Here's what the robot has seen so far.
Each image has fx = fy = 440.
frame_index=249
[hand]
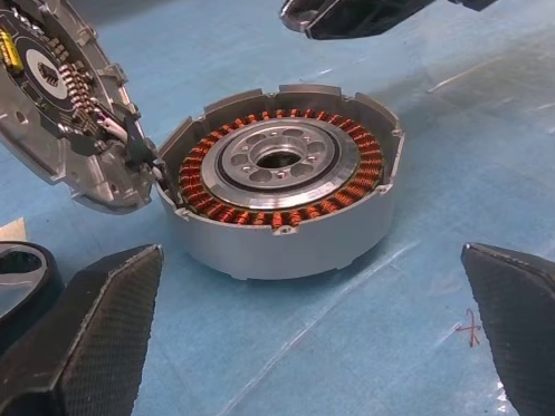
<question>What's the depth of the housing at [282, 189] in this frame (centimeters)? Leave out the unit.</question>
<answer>17.2</answer>
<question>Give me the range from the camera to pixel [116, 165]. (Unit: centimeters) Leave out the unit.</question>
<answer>14.2</answer>
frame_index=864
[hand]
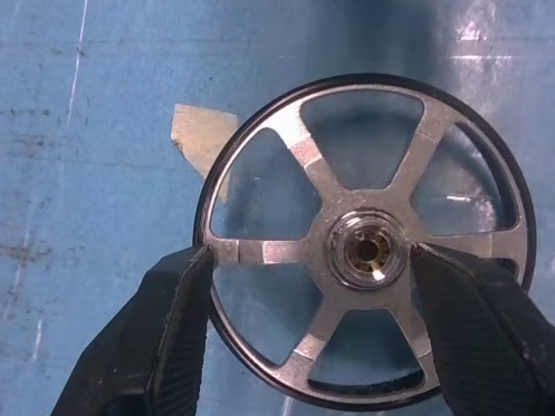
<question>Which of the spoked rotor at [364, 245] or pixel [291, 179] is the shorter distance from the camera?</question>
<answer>spoked rotor at [364, 245]</answer>
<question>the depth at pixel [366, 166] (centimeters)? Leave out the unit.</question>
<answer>13.4</answer>
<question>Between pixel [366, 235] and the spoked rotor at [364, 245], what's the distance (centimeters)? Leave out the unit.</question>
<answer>0.3</answer>
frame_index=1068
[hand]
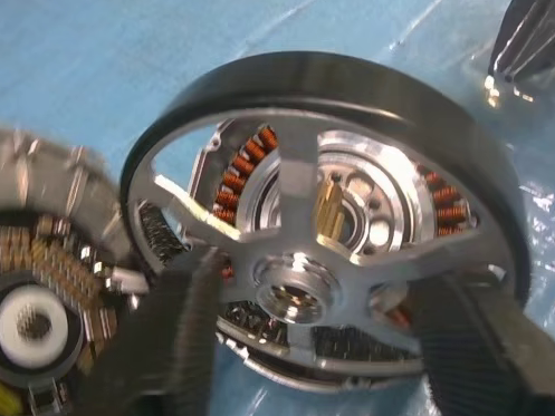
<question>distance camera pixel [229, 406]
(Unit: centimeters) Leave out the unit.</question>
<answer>15.3</answer>
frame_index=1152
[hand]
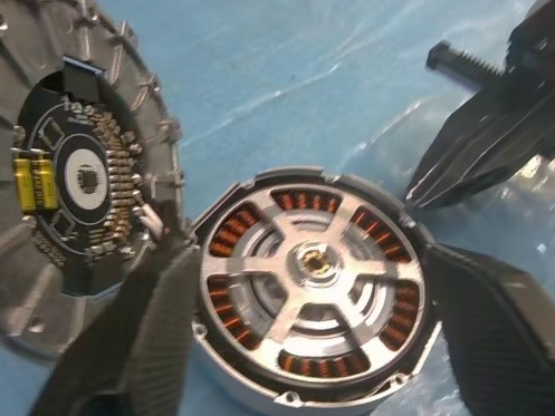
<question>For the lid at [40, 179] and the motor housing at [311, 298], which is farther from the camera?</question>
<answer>motor housing</answer>
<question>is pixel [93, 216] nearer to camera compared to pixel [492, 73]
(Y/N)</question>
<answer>Y</answer>
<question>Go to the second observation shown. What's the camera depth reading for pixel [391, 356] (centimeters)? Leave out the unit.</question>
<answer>12.4</answer>
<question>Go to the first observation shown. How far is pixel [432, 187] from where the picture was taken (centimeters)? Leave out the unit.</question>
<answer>20.5</answer>
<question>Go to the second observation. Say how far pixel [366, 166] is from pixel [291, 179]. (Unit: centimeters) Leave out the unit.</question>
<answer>2.5</answer>
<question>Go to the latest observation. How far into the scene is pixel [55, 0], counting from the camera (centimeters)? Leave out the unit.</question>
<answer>10.9</answer>
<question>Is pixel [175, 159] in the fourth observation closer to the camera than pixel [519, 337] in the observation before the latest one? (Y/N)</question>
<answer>N</answer>
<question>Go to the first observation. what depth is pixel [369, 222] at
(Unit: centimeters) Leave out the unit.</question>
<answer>16.2</answer>
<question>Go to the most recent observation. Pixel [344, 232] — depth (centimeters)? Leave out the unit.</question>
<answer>17.7</answer>
